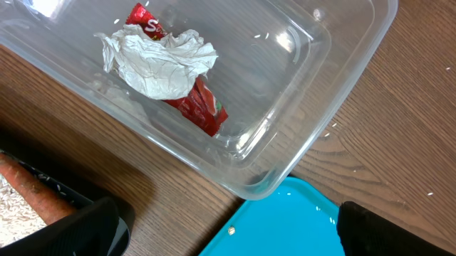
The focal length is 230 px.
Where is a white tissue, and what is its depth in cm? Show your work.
Location: (160, 66)
Endpoints: (104, 58), (210, 68)
Span in the image = √((210 - 104)² + (68 - 58)²) = 106 px
Real span ≈ 9.3 cm
Distance from the camera = focal length · real span / span in the image = 230 · 9.3 / 106 = 20.2 cm
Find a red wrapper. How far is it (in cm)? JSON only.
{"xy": [200, 107], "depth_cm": 22.7}
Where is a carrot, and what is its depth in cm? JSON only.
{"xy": [51, 207], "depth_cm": 22.6}
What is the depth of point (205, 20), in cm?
25.0
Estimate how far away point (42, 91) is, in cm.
24.2
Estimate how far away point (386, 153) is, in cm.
28.6
